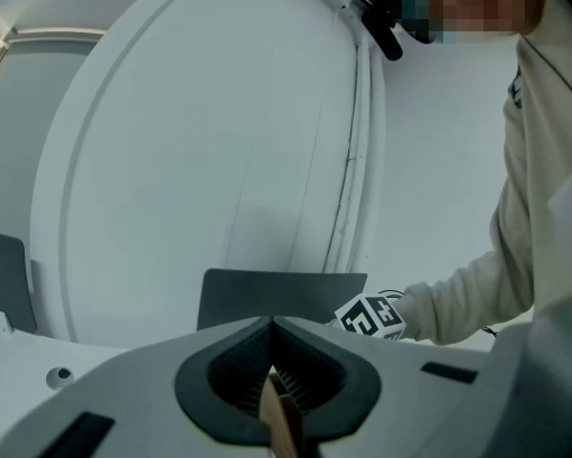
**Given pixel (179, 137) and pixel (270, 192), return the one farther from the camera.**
Pixel (270, 192)

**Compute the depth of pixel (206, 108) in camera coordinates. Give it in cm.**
41.1 cm

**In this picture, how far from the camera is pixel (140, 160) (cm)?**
33.1 cm

